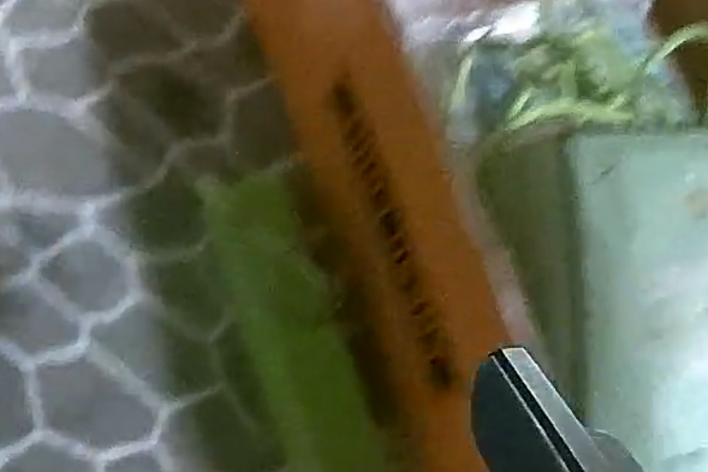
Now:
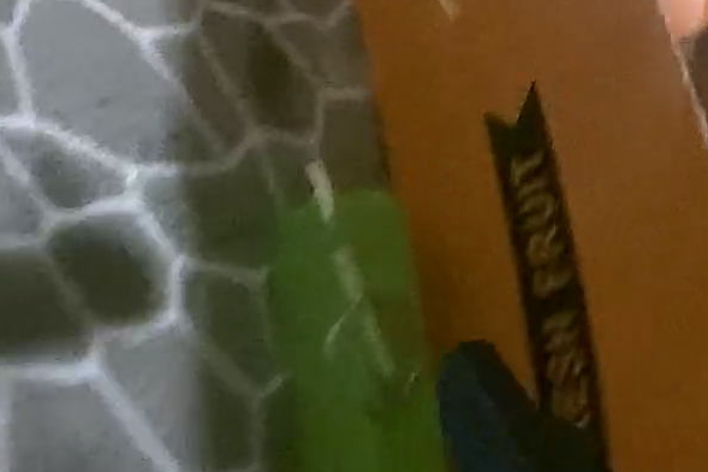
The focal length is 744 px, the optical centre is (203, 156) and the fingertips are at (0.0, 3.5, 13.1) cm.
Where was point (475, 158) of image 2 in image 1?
[329, 118]
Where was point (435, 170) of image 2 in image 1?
[316, 129]
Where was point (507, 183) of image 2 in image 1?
[348, 136]
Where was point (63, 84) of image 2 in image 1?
[26, 166]
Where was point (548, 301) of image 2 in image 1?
[386, 223]
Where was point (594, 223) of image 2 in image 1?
[399, 160]
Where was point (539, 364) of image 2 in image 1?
[391, 271]
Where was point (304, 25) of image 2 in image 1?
[203, 48]
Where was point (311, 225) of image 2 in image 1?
[226, 205]
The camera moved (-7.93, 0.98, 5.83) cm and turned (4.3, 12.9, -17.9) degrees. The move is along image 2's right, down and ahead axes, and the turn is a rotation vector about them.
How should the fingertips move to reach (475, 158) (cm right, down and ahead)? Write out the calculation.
Same point in image 1: (329, 118)
Lens distortion: small
With the camera's turn undone = (329, 118) rotated by (-4.3, -12.9, 17.9) degrees = (160, 188)
Disparity in x = 160 - 475 = -315 px
Pixels from centre = 160 - 203 = -43 px
Depth = (focal length · move right - pixels from centre · move ahead) / disparity = (744 · (-7.93) - (-43) · 5.83) / (-315) = (-5899.92 - (-250.69)) / (-315) = -5649.23 / (-315) = 17.9 cm
Right of the camera ≈ 6.9 cm
Down from the camera ≈ 0.0 cm
Offset = (right, down, depth) - fingertips = (6.9, 0.0, 17.9) - (0.0, 3.5, 13.1) = (6.9, -3.5, 4.8) cm
If I closed now, would that point be between the fingertips? no
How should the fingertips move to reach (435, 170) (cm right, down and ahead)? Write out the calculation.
Same point in image 1: (316, 129)
Lens distortion: small
With the camera's turn undone = (316, 129) rotated by (-4.3, -12.9, 17.9) degrees = (144, 194)
Disparity in x = 144 - 435 = -291 px
Pixels from centre = 144 - 203 = -59 px
Depth = (focal length · move right - pixels from centre · move ahead) / disparity = (744 · (-7.93) - (-59) · 5.83) / (-291) = (-5899.92 - (-343.97)) / (-291) = -5555.95 / (-291) = 19.1 cm
Right of the camera ≈ 6.2 cm
Down from the camera ≈ 0.4 cm
Offset = (right, down, depth) - fingertips = (6.2, 0.4, 19.1) - (0.0, 3.5, 13.1) = (6.2, -3.1, 6.0) cm
If I closed now, would that point be between the fingertips? no
